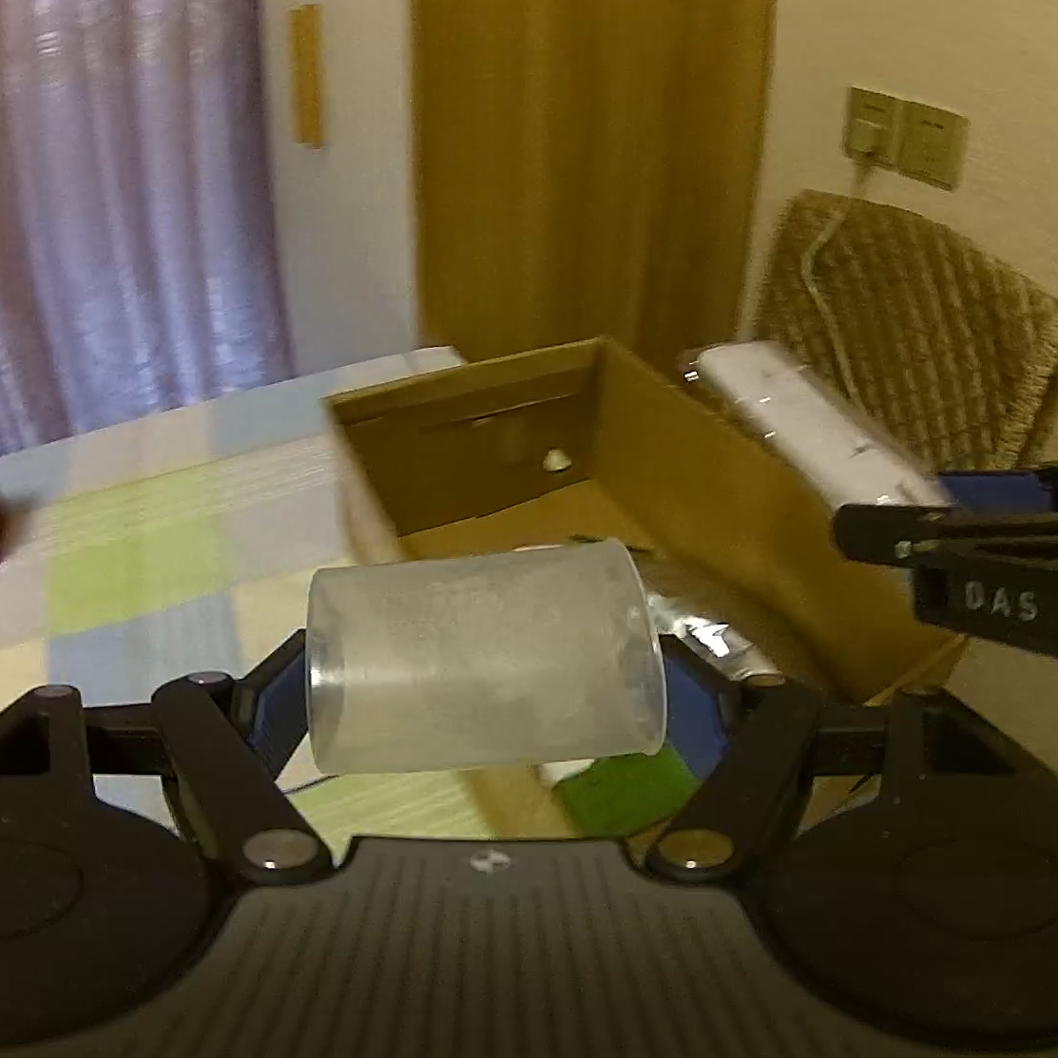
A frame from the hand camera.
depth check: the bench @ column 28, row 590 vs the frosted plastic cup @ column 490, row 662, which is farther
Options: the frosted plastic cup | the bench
the bench
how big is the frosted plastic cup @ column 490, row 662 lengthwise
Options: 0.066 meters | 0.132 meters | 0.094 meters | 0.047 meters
0.066 meters
